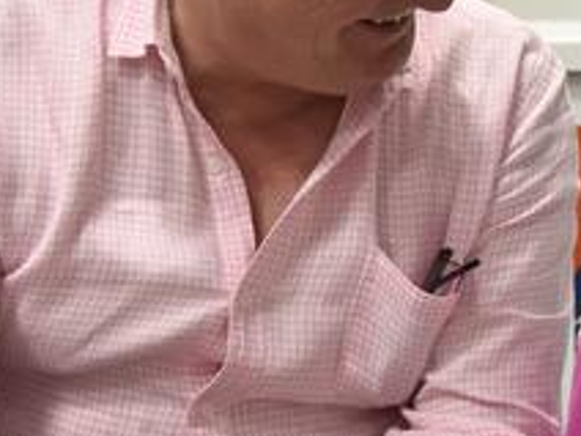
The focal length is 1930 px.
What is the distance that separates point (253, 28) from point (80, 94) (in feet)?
0.40

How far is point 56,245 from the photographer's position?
1.27 m

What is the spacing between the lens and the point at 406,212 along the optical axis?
1305 mm

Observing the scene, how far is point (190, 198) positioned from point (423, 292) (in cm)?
17

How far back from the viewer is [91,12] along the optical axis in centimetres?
130

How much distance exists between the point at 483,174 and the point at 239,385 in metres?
0.22

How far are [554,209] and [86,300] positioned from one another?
323 mm

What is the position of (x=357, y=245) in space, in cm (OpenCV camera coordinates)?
(4, 2, 128)

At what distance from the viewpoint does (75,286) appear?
4.19 ft

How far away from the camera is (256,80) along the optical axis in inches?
51.4

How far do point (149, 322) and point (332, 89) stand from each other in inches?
7.6

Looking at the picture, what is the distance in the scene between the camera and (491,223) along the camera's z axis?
4.31 ft

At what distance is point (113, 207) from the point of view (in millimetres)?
1280

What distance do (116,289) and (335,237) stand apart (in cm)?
15

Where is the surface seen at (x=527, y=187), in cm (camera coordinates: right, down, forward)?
(16, -2, 132)

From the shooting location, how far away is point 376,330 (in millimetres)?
1279

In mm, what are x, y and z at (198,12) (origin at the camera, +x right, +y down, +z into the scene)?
(-60, -136, 1295)

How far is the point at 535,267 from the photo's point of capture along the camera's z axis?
1.31 metres
